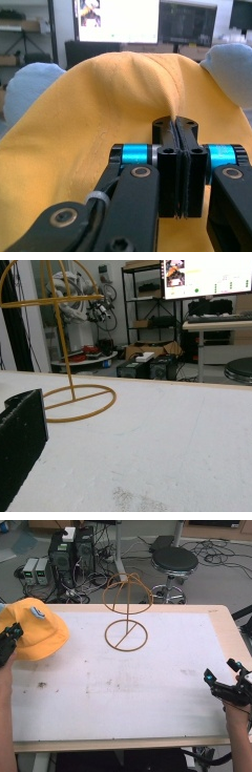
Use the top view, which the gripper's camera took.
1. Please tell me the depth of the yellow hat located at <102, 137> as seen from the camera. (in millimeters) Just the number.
137
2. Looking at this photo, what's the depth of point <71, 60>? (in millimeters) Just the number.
2808
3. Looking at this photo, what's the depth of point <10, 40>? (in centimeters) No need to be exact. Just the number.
279
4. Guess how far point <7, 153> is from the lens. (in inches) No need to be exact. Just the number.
5
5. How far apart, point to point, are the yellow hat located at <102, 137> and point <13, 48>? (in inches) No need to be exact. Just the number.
123
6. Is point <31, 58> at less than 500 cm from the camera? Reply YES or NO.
YES.
